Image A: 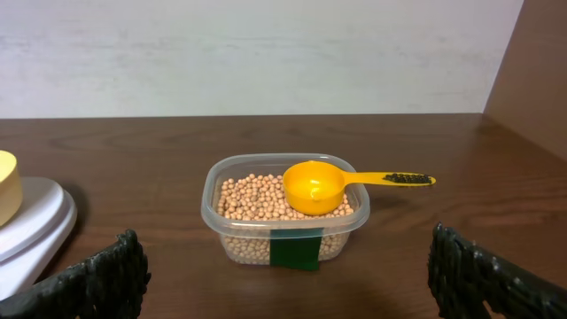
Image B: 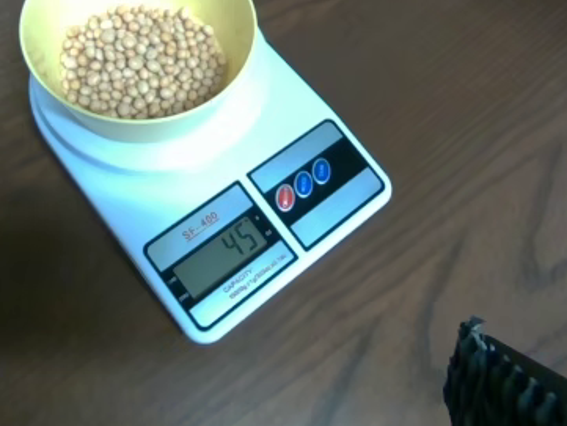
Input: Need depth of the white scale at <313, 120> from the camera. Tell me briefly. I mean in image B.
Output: 31.2 centimeters from the camera.
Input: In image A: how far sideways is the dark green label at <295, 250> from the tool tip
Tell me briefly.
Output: Looks like 1.3 centimeters to the right.
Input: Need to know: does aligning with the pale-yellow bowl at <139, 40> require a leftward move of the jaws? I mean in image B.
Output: Yes.
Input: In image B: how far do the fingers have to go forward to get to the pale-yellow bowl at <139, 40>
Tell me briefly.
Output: The pale-yellow bowl at <139, 40>: 22.8 centimeters.
